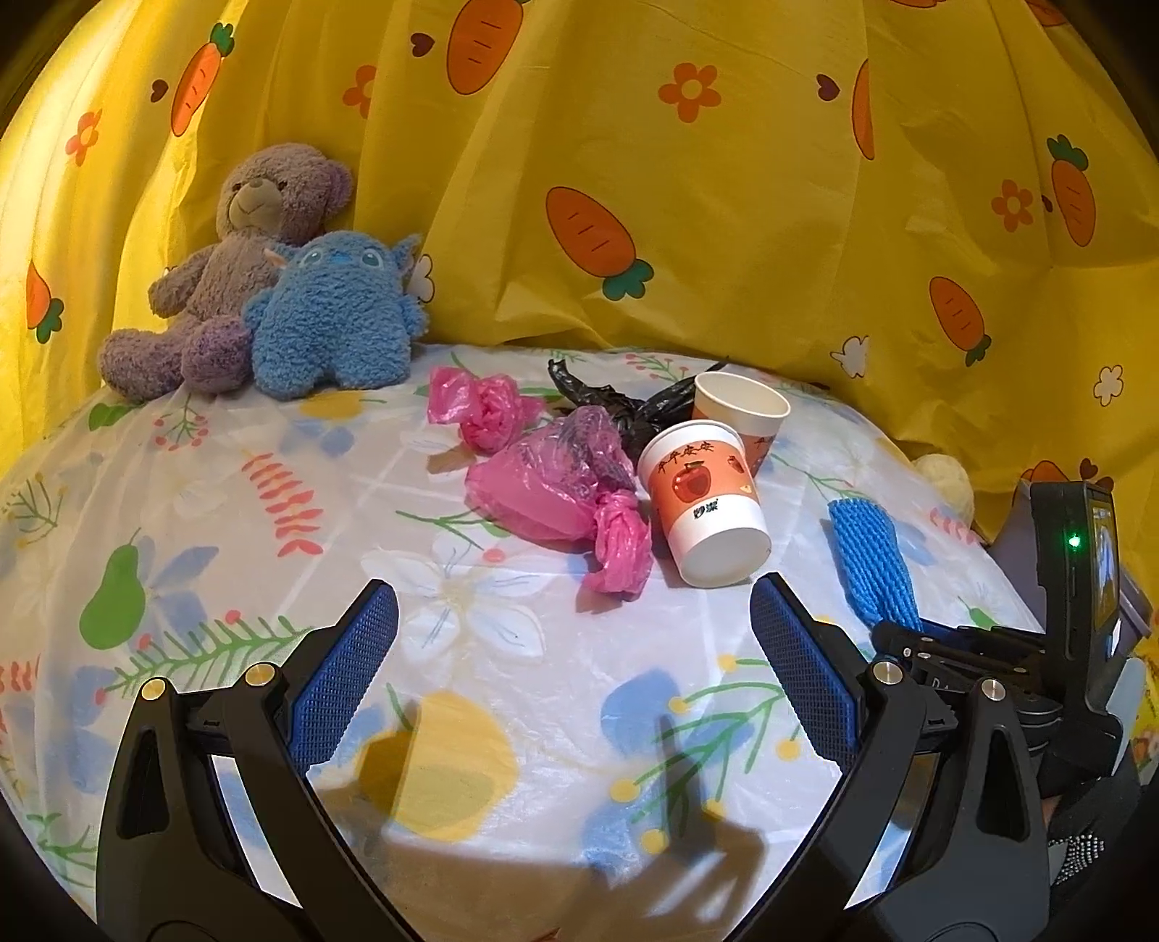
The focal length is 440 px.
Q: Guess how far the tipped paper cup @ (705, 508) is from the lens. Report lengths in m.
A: 0.219 metres.
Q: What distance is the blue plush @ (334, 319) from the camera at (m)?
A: 0.358 metres.
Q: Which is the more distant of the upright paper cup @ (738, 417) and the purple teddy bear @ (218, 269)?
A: The purple teddy bear.
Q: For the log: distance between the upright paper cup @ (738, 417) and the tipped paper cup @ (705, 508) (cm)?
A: 7.8 centimetres.
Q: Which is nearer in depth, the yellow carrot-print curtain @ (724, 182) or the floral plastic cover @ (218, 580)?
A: The floral plastic cover.
